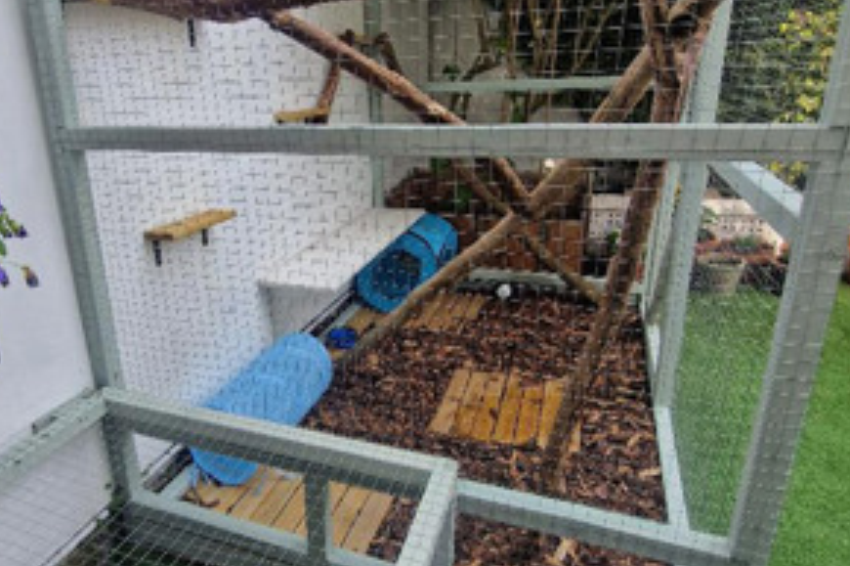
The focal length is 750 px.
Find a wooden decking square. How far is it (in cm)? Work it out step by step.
Position in the image: (294, 505)
Opposite edges: (191, 491), (382, 517)
Apparent size = sqrt((382 - 191)^2 + (517 - 491)^2) = 193 px
True size ≈ 57.1 cm
Depth = focal length * true size / apparent size = 750 * 57.1 / 193 = 221.9 cm
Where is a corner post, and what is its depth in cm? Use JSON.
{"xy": [54, 63], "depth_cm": 167.6}
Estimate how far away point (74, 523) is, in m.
1.877
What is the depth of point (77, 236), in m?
1.810
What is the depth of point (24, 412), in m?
1.744
